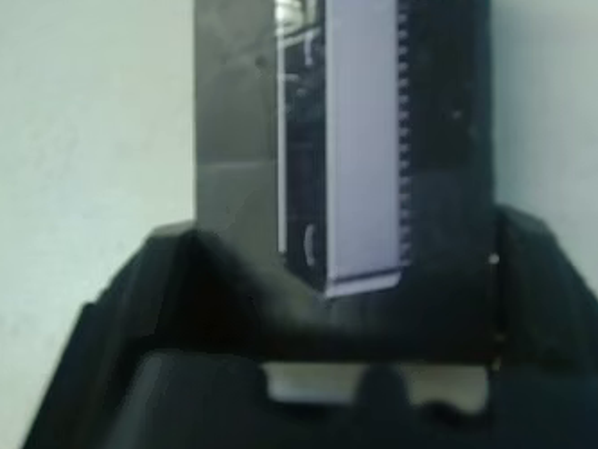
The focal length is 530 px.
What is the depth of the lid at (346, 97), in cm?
9.6
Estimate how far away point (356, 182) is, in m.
0.092
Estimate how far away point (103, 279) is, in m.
0.129
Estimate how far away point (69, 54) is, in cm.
15.6
